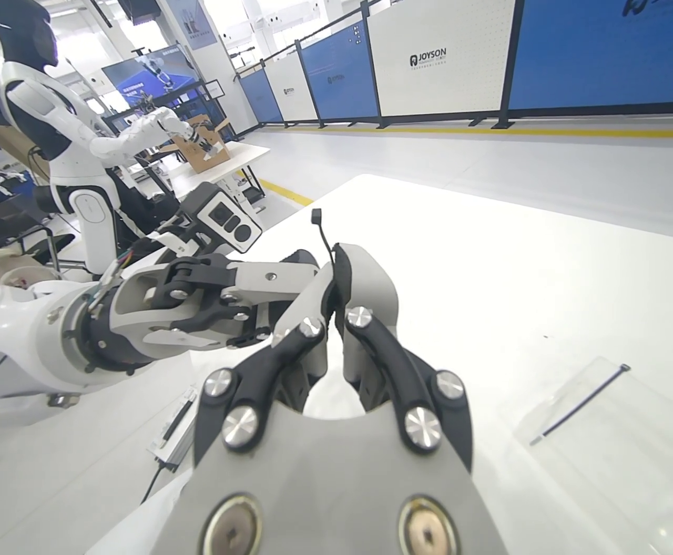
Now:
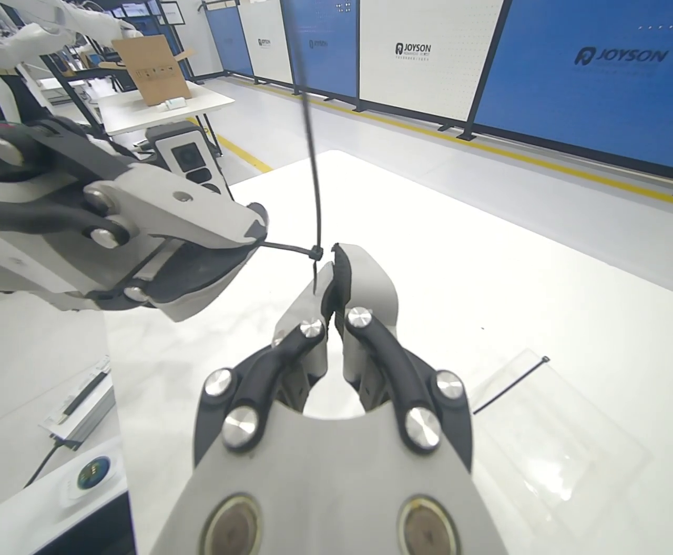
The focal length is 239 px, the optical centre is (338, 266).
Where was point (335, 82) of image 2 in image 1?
[355, 107]
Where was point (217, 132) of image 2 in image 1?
[259, 177]
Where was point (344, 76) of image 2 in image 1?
[363, 100]
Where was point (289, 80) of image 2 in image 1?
[314, 116]
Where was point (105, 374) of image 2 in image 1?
[191, 402]
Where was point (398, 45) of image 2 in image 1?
[412, 57]
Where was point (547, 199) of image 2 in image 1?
[619, 172]
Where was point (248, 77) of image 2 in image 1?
[279, 123]
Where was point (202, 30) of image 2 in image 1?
[238, 95]
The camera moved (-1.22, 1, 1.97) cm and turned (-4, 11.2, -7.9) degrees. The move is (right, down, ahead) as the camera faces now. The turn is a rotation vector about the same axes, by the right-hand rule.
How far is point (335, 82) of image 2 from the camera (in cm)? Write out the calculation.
Match in image 1: (355, 107)
Lens distortion: small
With the camera's turn undone = (355, 107) rotated by (4, -11.2, 7.9) degrees = (332, 83)
Shift in x = 332 - 335 = -3 px, too small to triangulate
Estimated depth ~ 285.2 cm
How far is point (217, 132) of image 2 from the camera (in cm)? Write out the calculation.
Match in image 1: (259, 177)
Lens distortion: small
With the camera's turn undone = (259, 177) rotated by (4, -11.2, 7.9) degrees = (216, 134)
Shift in y = 134 - 132 = 2 px, too small to triangulate
Estimated depth ~ 252.9 cm
